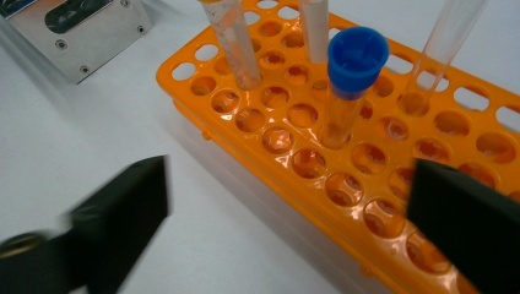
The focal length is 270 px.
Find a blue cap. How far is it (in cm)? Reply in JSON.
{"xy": [358, 45], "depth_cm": 7.5}
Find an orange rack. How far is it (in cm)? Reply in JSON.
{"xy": [345, 185], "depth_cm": 13.8}
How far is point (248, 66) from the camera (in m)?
0.152
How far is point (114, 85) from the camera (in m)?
0.259
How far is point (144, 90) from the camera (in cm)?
25.1
